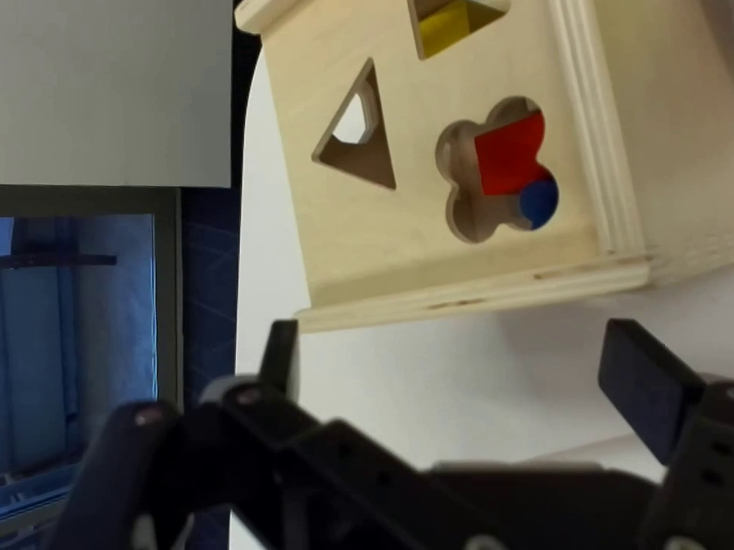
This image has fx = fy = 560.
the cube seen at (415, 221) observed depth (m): 0.2
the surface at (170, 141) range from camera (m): 2.0
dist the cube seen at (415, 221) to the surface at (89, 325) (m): 3.0
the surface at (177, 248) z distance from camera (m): 2.3
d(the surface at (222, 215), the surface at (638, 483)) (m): 2.1
